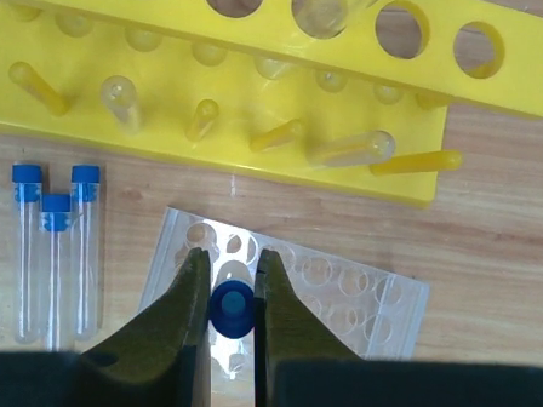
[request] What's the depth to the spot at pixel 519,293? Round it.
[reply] It's roughly 31 centimetres from the lens.
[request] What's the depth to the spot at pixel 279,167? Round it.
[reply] It's roughly 26 centimetres from the lens.
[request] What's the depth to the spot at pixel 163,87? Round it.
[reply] It's roughly 25 centimetres from the lens.
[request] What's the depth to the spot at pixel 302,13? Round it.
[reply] It's roughly 18 centimetres from the lens.
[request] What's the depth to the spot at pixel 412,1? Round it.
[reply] It's roughly 19 centimetres from the lens.
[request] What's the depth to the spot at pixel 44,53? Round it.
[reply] It's roughly 23 centimetres from the lens.
